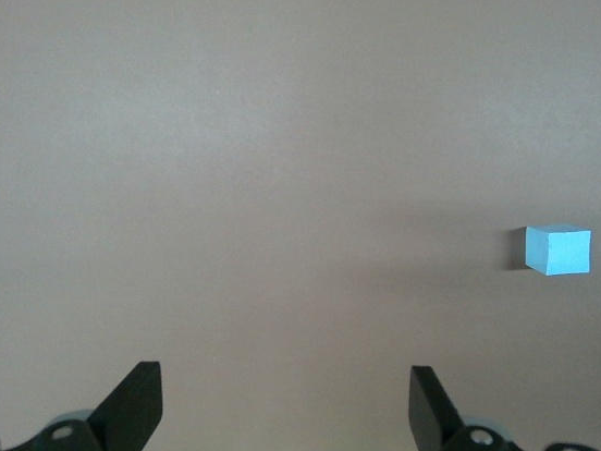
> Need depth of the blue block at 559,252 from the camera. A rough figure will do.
The camera is 56 centimetres from the blue block at 559,252.
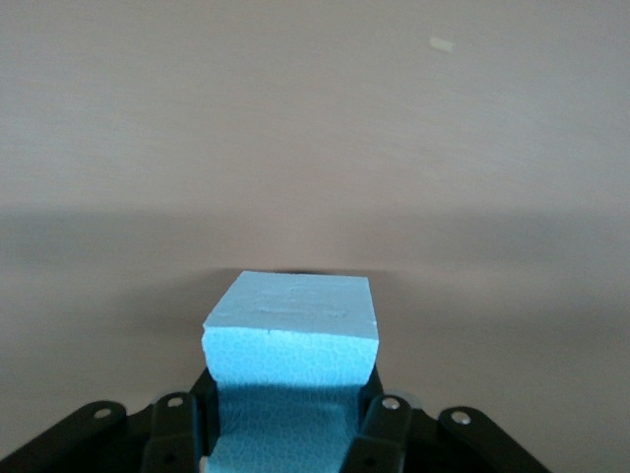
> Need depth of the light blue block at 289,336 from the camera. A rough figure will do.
The camera is 12 centimetres from the light blue block at 289,336.
